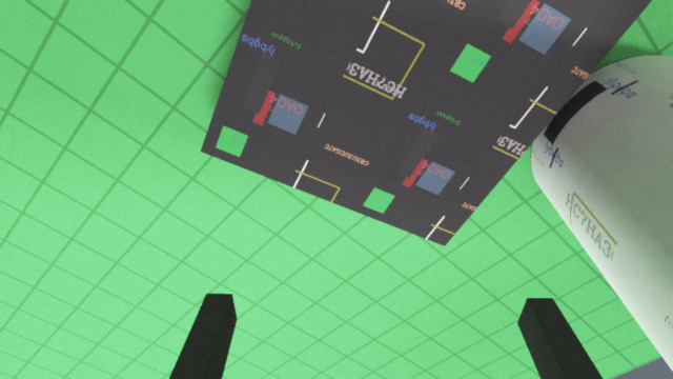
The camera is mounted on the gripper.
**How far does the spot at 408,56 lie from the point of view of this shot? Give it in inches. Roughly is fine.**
6 inches

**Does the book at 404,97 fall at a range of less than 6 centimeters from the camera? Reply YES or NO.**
NO

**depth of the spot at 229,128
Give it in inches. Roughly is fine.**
7 inches

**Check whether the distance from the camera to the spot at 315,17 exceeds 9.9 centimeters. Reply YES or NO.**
YES

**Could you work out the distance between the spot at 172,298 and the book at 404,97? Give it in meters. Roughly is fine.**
0.18 meters

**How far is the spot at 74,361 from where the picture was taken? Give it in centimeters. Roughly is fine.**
28 centimeters

